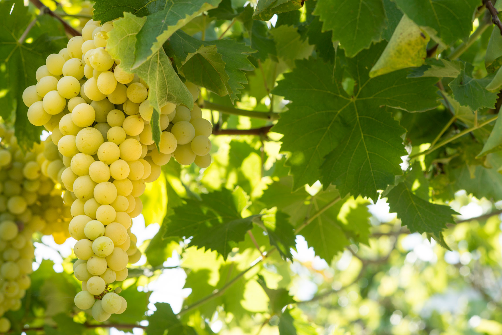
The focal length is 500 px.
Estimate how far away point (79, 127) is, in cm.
39.1
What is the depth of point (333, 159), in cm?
51.0
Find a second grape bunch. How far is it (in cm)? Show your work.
Pixel: (108, 155)
Opposite edges: (101, 25), (118, 311)
Size in pixels = sqrt((118 - 101)**2 + (311 - 25)**2) = 287 px
Actual size ~ 22.3 cm
Depth = focal length * actual size / size in pixels = 500 * 22.3 / 287 = 38.9 cm
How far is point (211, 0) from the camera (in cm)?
36.1
